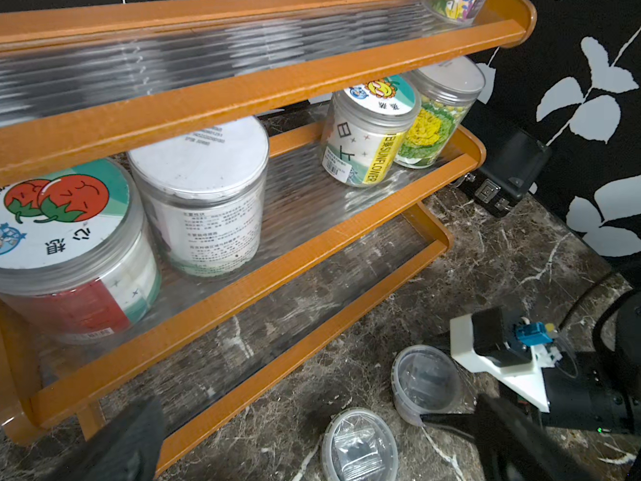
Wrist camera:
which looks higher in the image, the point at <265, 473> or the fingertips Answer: the fingertips
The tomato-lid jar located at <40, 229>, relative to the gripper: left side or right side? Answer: left
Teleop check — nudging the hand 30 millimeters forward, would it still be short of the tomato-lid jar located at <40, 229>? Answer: yep
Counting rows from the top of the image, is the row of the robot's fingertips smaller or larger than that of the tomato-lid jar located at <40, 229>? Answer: larger
